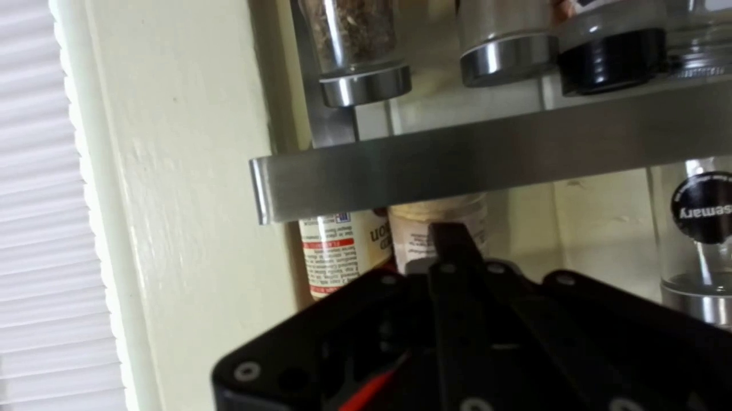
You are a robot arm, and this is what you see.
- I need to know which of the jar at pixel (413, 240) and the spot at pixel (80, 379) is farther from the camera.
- the spot at pixel (80, 379)
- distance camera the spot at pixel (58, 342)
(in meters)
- 0.341 m
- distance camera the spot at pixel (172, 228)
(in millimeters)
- 221 mm
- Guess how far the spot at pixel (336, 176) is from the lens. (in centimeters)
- 14.9 cm
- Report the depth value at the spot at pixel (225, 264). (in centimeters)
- 22.0 cm
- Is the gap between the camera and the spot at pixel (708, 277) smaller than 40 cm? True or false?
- true
